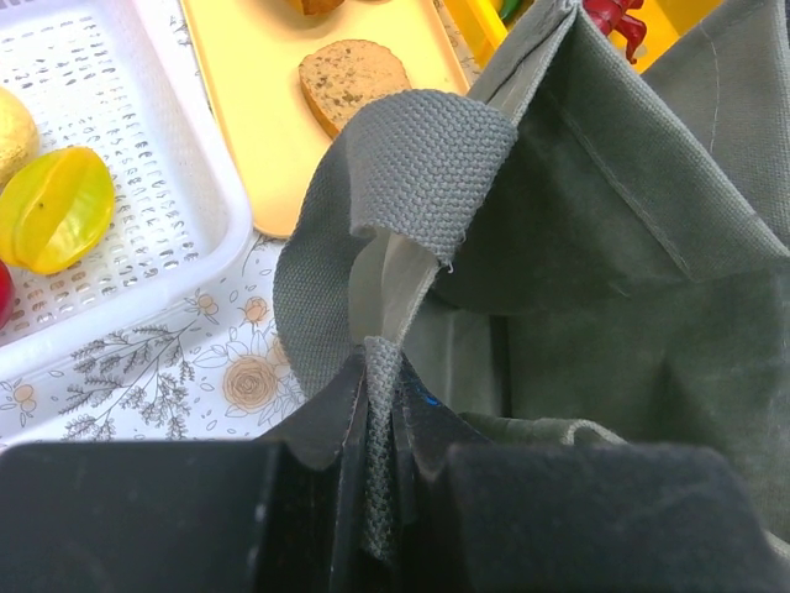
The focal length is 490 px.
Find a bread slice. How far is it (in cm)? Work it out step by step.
Pixel: (352, 80)
Opposite edges: (307, 105), (390, 51)
Size in the image = sqrt((390 - 307)^2 + (105 - 51)^2) = 99 px
Physical size ≈ 8.7 cm
Depth = focal length * physical size / size in the image = 490 * 8.7 / 99 = 43.1 cm
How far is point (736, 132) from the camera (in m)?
0.154
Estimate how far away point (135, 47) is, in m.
0.400
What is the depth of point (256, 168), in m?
0.397
